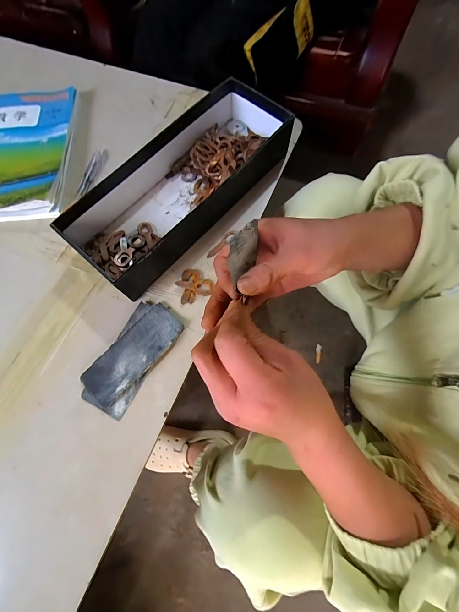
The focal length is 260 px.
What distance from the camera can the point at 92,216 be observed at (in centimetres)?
37.4

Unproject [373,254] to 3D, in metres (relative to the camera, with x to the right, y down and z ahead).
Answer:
(0.142, -0.050, 0.261)

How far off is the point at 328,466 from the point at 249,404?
9.8 centimetres

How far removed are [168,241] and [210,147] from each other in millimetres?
175

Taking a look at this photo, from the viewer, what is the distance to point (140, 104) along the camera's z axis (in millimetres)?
481

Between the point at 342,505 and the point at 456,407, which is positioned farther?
the point at 456,407

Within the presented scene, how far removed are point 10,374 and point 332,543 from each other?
1.324ft

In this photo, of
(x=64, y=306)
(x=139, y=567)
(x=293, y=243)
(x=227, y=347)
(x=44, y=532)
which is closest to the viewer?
(x=227, y=347)

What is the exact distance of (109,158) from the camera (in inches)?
17.49

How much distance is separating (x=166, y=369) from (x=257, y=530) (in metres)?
0.187

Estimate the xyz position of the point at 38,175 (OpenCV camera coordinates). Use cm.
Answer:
(-29.0, -19.8, 40.2)

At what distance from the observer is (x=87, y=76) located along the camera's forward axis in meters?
0.498

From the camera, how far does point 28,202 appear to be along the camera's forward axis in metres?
0.383

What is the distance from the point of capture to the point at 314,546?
0.797ft

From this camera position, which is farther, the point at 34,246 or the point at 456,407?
the point at 34,246

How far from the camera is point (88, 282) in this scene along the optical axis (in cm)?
37.4

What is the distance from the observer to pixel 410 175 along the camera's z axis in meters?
0.289

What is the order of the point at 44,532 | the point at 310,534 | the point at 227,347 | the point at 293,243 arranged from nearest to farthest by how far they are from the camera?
the point at 227,347, the point at 293,243, the point at 310,534, the point at 44,532

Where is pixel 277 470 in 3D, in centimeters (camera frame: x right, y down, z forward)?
(5.1, 17.4, 28.1)

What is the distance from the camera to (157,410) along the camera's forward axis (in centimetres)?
32.2

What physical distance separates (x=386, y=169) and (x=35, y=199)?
463 mm

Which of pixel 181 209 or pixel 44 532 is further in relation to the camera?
pixel 181 209

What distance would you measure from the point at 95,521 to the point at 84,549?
0.025 m
